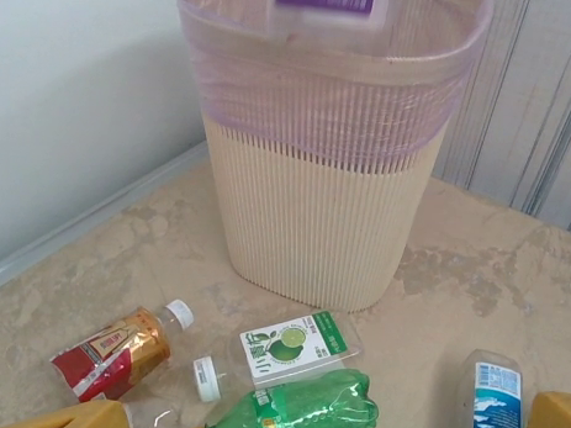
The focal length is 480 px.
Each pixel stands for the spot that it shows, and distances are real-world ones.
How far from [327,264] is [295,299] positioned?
0.268ft

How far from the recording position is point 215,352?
1.619 feet

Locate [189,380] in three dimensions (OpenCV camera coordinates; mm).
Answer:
(-94, 163, 469)

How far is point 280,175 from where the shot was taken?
1.407ft

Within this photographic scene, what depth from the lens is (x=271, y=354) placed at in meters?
0.444

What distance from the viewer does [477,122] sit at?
724 millimetres

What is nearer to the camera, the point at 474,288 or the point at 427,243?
the point at 474,288

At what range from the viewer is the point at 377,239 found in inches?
18.03

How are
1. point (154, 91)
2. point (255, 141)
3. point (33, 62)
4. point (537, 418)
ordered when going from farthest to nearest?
point (154, 91), point (33, 62), point (255, 141), point (537, 418)

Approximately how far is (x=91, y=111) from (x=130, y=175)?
0.414 feet

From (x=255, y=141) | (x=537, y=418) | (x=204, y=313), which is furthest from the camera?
(x=204, y=313)

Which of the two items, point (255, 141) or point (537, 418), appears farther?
point (255, 141)

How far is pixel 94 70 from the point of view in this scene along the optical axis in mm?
668

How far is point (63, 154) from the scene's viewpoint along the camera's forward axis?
680 millimetres

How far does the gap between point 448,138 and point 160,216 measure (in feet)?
1.513

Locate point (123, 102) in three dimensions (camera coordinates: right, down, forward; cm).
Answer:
(-23.3, -16.0, 72.3)

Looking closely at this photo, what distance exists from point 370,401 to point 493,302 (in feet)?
0.774

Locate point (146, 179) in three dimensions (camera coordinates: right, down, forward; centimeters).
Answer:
(-21.1, -5.2, 75.4)

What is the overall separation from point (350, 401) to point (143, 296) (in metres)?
0.275

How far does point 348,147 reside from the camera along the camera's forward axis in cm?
38.2

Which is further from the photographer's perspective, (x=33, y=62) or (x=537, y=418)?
(x=33, y=62)

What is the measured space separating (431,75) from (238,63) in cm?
14.2

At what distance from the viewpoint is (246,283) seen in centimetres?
56.7
